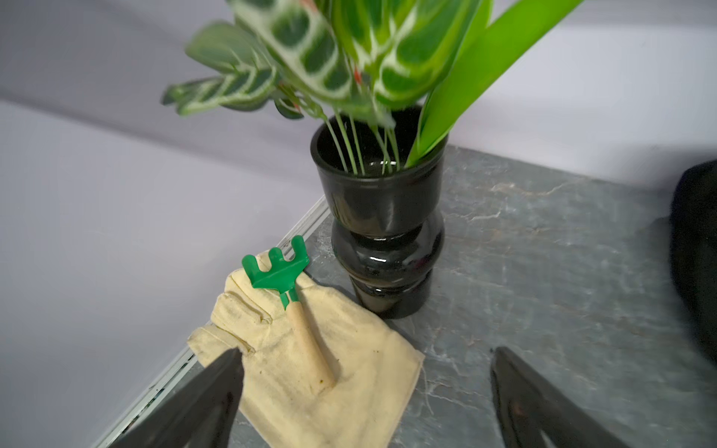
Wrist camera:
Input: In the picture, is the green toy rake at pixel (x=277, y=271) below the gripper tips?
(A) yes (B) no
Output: (B) no
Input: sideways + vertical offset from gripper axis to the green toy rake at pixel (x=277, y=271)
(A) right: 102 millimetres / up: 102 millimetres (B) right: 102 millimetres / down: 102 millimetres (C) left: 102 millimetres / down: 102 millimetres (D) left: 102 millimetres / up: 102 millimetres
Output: (C) left: 102 millimetres / down: 102 millimetres
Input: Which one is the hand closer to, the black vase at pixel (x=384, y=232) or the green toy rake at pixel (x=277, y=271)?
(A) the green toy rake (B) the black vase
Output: (B) the black vase
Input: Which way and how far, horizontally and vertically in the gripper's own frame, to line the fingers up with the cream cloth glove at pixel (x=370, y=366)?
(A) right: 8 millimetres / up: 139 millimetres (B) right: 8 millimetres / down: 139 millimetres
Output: (B) right: 8 millimetres / down: 139 millimetres
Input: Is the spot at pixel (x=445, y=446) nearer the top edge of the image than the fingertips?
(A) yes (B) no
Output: (B) no
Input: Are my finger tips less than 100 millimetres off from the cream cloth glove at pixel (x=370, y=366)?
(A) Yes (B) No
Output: (B) No
